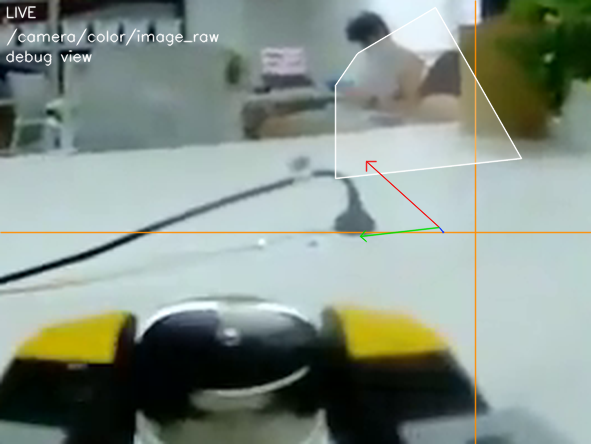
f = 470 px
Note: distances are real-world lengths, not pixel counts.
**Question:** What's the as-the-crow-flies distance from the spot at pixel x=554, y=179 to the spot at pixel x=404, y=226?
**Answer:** From the spot at pixel x=554, y=179 to the spot at pixel x=404, y=226 it is 29.1 cm.

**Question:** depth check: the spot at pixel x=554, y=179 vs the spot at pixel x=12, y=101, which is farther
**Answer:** Between the spot at pixel x=554, y=179 and the spot at pixel x=12, y=101, the object deeper in the scene is the spot at pixel x=12, y=101.

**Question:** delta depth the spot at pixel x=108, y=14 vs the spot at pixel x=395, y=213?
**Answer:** The depth of the spot at pixel x=108, y=14 exceeds that of the spot at pixel x=395, y=213 by 377.9 cm.

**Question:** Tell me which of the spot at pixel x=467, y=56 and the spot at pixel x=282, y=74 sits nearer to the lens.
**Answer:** Looking at the spot at pixel x=467, y=56 and the spot at pixel x=282, y=74, the camera sits closer to the spot at pixel x=467, y=56.

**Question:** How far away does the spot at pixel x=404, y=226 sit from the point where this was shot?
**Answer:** Along the camera's viewing axis, the spot at pixel x=404, y=226 is 43.8 cm out.

